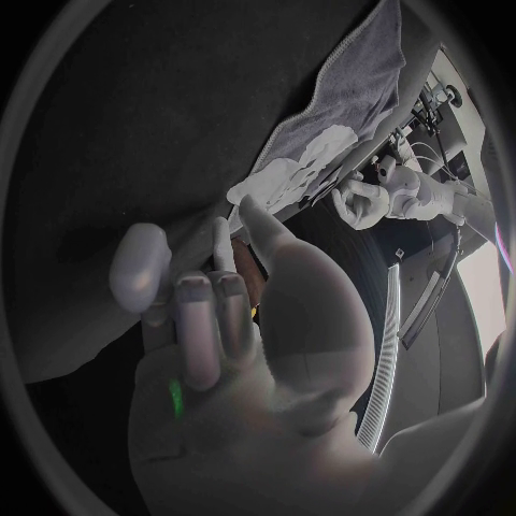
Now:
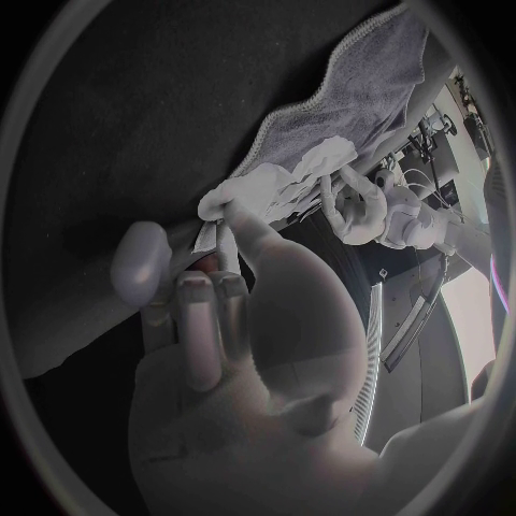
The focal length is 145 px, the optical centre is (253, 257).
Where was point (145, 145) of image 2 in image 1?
[202, 154]
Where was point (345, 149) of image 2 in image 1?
[344, 134]
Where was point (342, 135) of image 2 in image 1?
[339, 124]
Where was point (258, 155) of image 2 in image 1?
[272, 153]
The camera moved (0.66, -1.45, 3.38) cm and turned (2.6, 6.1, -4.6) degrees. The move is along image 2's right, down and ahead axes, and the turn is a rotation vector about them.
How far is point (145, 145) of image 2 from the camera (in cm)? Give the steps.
In image 1: (202, 154)
Lens distortion: too large to triangulate
Depth by eye: about 3.9 cm
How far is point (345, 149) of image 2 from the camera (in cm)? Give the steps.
In image 1: (344, 134)
Lens distortion: too large to triangulate
Depth by eye: about 15.0 cm
